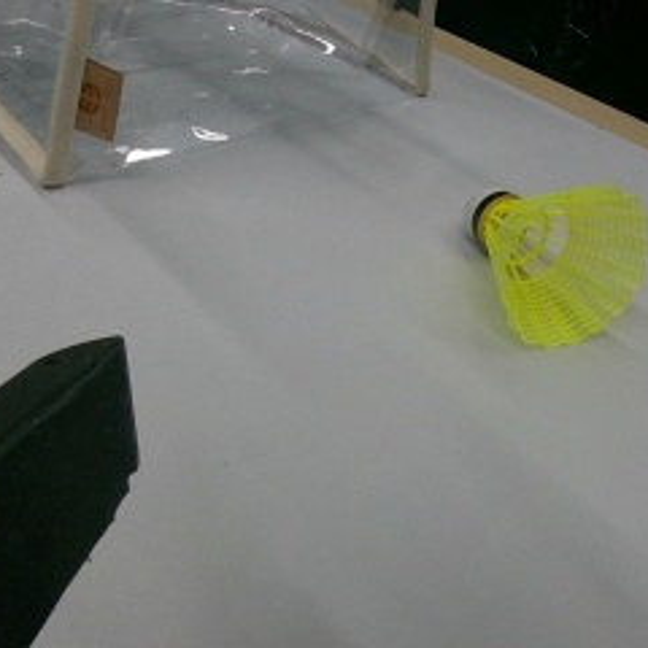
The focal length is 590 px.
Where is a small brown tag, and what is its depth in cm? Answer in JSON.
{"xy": [101, 98], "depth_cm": 25.7}
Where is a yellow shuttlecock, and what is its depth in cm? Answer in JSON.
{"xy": [565, 238], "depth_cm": 24.6}
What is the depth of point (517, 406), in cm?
20.8
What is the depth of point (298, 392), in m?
0.201
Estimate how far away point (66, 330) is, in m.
0.209
